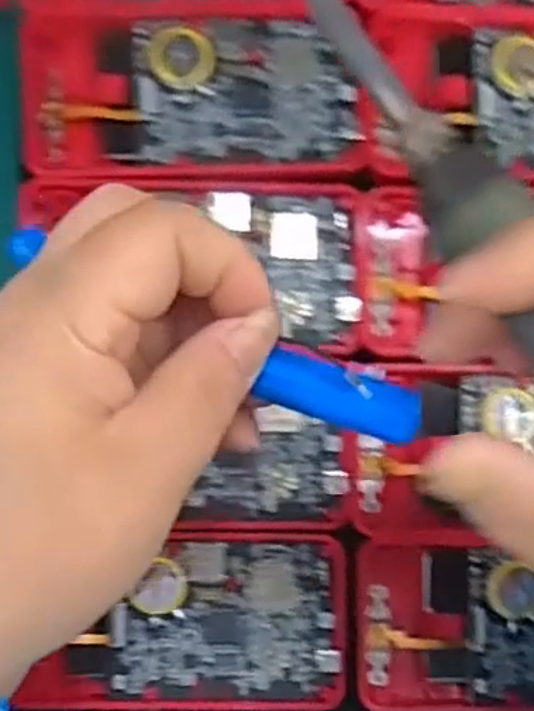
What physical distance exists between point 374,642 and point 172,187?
18.2 cm

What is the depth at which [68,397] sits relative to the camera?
177mm

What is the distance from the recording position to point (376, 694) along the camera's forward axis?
0.935ft

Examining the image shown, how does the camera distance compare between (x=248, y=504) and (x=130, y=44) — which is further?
(x=130, y=44)

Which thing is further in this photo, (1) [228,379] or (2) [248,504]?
(2) [248,504]

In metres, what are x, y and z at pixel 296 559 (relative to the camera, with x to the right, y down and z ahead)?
(0.010, 0.074, 0.297)

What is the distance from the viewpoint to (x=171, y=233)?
0.20 meters

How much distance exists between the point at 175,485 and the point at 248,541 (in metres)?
0.11

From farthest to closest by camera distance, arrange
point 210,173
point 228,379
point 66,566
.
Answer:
1. point 210,173
2. point 228,379
3. point 66,566

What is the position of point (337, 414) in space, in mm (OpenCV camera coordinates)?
(18, 16, 216)

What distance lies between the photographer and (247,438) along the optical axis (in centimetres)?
23.2

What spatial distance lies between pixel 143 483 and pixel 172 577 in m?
0.12

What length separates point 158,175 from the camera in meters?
0.33

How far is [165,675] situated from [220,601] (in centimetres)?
3.2

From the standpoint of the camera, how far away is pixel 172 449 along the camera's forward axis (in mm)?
192

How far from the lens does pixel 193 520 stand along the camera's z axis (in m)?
0.30

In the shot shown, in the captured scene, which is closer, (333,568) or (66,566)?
(66,566)

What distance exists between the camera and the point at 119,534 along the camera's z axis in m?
0.18

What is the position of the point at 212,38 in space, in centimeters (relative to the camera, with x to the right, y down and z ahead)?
(-2.0, -11.2, 33.9)

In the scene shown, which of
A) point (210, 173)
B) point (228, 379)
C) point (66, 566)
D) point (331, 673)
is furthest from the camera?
point (210, 173)

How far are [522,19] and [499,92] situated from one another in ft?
0.10

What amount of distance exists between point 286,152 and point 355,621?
0.17 meters

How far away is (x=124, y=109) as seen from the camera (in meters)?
0.33
